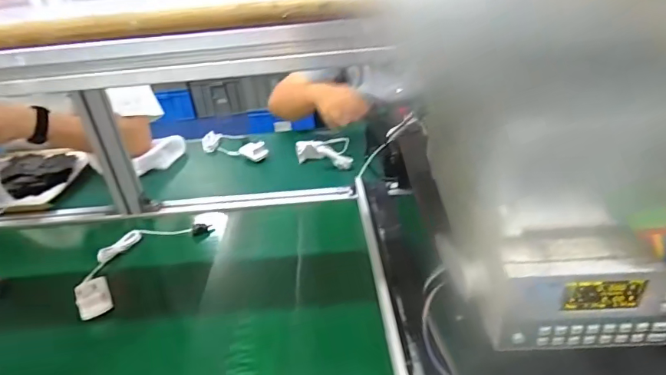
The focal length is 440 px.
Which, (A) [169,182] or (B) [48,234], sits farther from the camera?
(B) [48,234]

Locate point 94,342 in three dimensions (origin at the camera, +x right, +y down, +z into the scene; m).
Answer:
(-0.331, 0.215, 0.608)

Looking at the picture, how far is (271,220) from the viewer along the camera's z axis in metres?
0.82

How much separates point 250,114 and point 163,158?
65.87 inches

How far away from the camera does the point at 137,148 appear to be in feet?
3.42

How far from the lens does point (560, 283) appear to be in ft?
1.11

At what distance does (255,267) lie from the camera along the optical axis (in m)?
0.75

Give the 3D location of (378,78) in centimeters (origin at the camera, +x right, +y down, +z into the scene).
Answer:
(11.2, -26.6, 107.2)

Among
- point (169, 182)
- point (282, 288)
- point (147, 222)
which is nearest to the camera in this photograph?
point (282, 288)

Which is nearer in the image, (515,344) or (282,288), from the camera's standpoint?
(515,344)

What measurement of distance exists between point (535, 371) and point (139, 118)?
951 mm

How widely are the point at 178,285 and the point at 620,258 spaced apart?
0.78 metres

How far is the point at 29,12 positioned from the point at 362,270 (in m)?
0.60

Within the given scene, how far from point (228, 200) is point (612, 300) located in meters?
0.65

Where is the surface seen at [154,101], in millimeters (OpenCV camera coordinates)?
(-433, -207, 1061)

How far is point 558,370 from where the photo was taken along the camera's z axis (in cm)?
57.2

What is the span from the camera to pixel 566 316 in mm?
359

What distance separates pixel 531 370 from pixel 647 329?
26.1 centimetres

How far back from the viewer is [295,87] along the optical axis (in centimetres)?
104.1

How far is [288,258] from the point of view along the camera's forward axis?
749mm

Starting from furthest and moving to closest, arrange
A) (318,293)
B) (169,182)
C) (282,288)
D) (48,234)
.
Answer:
1. (48,234)
2. (169,182)
3. (282,288)
4. (318,293)

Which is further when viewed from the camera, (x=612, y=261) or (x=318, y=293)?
(x=318, y=293)

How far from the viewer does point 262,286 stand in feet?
2.36
